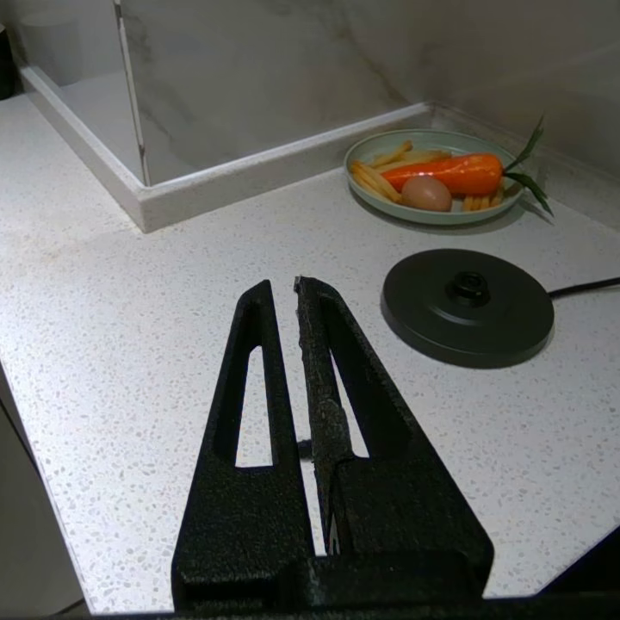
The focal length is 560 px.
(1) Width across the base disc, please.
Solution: 5.4 in.
